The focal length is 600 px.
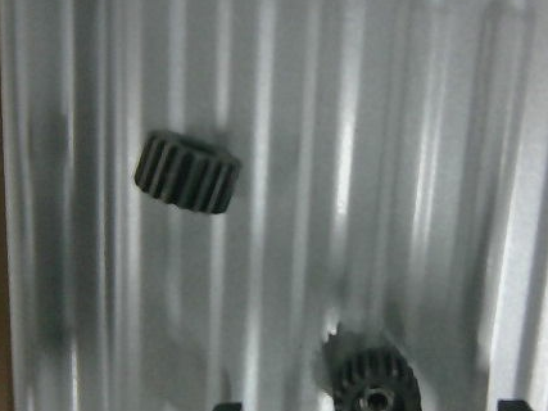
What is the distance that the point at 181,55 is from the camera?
0.462ft

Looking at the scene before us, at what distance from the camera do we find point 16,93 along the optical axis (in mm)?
138

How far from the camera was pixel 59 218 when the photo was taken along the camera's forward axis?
0.147m

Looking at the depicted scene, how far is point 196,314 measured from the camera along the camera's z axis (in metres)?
0.153

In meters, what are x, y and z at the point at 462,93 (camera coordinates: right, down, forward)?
(0.045, -0.027, 0.139)

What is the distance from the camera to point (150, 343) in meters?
0.155

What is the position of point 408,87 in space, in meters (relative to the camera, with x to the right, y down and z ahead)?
(0.032, -0.028, 0.139)

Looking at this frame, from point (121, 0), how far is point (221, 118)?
34 mm

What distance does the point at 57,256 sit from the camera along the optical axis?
0.488 ft

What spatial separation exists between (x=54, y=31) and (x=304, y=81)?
5.7cm

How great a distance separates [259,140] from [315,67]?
0.85 inches

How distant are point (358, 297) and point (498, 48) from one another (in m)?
0.069

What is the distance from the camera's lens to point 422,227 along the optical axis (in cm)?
14.5

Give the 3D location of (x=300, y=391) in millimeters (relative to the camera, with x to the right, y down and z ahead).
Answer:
(7, 48, 155)

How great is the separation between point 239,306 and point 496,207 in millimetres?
69

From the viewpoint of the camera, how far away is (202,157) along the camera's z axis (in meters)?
0.125

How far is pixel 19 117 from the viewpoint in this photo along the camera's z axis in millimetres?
140
